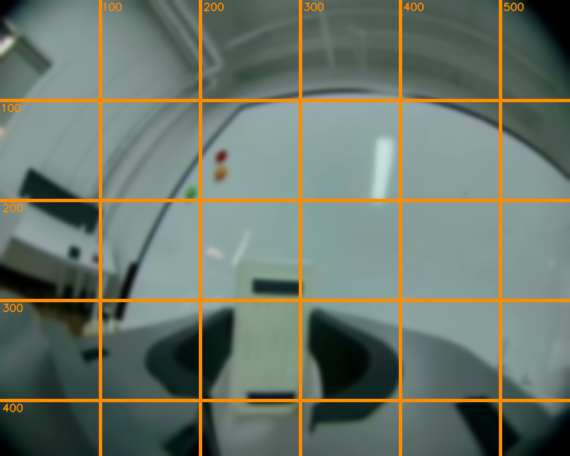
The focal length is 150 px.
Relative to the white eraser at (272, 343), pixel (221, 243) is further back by 4.8 in.
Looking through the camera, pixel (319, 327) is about 3.0 in away.
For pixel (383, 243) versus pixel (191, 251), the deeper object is pixel (191, 251).
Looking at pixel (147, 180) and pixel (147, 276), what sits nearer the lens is pixel (147, 276).
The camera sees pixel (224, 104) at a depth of 53.4 in.
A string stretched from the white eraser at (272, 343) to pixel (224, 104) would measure 80.9 in.
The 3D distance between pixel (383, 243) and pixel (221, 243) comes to 7.8 in.
